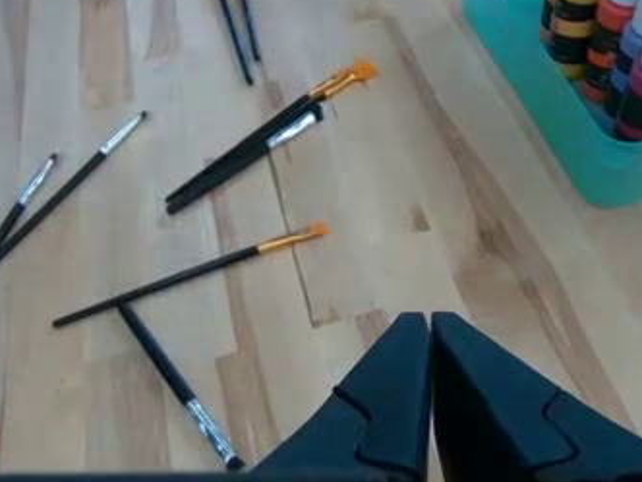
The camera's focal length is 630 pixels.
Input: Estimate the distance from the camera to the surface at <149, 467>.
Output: 13 inches
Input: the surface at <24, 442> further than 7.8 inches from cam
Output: yes
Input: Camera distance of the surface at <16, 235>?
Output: 17 inches
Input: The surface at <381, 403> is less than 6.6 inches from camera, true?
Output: yes
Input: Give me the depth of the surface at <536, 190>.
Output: 16 inches
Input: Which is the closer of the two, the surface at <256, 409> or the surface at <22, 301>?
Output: the surface at <256, 409>
